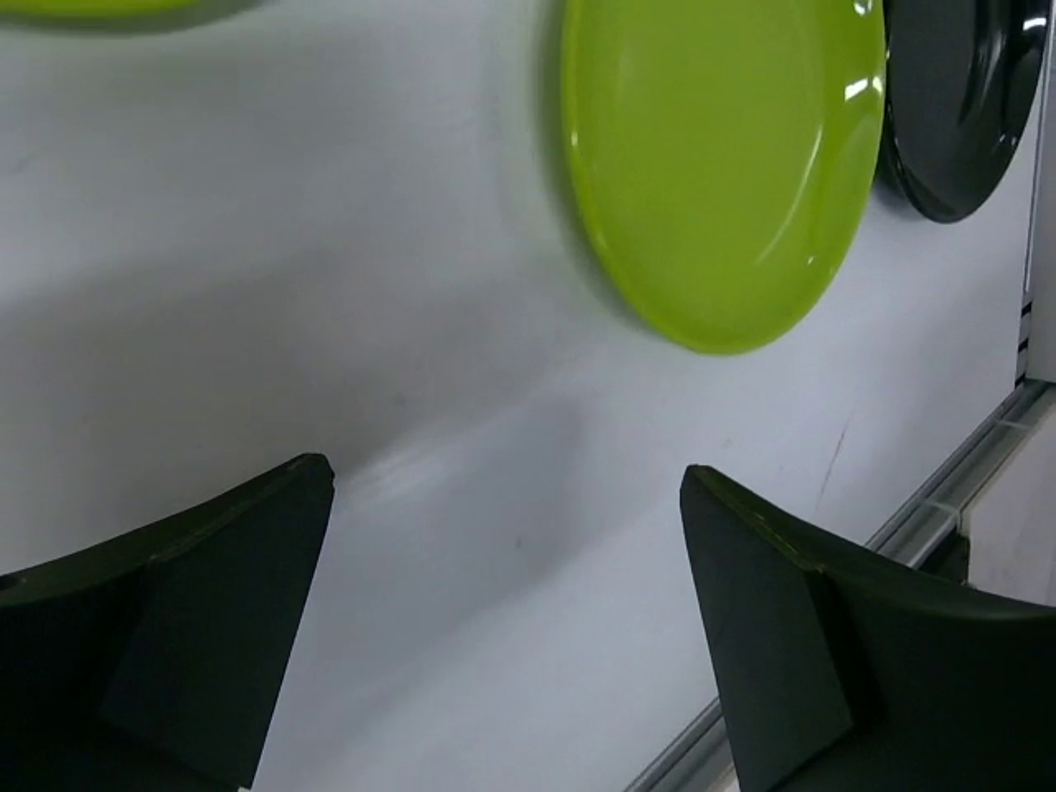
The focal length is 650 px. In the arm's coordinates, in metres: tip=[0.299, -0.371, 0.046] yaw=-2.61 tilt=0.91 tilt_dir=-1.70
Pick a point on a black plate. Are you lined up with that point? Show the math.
Black plate: at (966, 58)
Spot straight below the gripper: (439, 447)
Error right in the image ≈ 0.276 m
Error up in the image ≈ 0.143 m
Image right, in the arm's axes = (cos(yaw), sin(yaw)) = (cos(-2.61), sin(-2.61)) = (-0.862, -0.507)
Image up, in the arm's axes = (-sin(yaw), cos(yaw)) = (0.507, -0.862)
Move = error right × image right + error up × image up = 0.276 × (-0.862, -0.507) + 0.143 × (0.507, -0.862) = (-0.165, -0.263) m
Goal = tip + move = (0.299, -0.371) + (-0.165, -0.263) = (0.134, -0.634) m
Length of the move = √((-0.165)² + (-0.263)²) = 0.310 m
Lined up (within 0.02 m)? 0.310 ≥ 0.02, so no
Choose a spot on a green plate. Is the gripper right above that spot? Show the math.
Green plate: at (723, 119)
Spot straight below the gripper: (439, 447)
Error right in the image ≈ 0.103 m
Error up in the image ≈ 0.094 m
Image right, in the arm's axes = (cos(yaw), sin(yaw)) = (cos(-2.61), sin(-2.61)) = (-0.862, -0.507)
Image up, in the arm's axes = (-sin(yaw), cos(yaw)) = (0.507, -0.862)
Move = error right × image right + error up × image up = 0.103 × (-0.862, -0.507) + 0.094 × (0.507, -0.862) = (-0.041, -0.133) m
Goal = tip + move = (0.299, -0.371) + (-0.041, -0.133) = (0.258, -0.504) m
Length of the move = √((-0.041)² + (-0.133)²) = 0.139 m
Lined up (within 0.02 m)? 0.139 ≥ 0.02, so no
